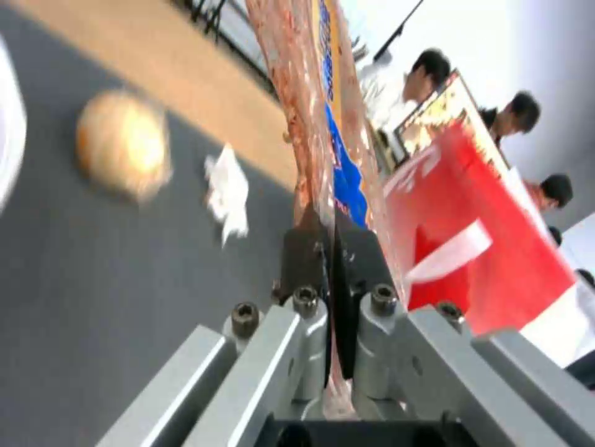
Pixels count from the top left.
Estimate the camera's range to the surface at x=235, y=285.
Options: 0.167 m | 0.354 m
0.354 m

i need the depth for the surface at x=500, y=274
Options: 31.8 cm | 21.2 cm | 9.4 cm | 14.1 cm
31.8 cm

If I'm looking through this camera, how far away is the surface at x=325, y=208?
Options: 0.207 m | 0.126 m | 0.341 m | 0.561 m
0.126 m

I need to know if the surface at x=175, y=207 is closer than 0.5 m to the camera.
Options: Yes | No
Yes

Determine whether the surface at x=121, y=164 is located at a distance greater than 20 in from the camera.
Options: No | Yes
No

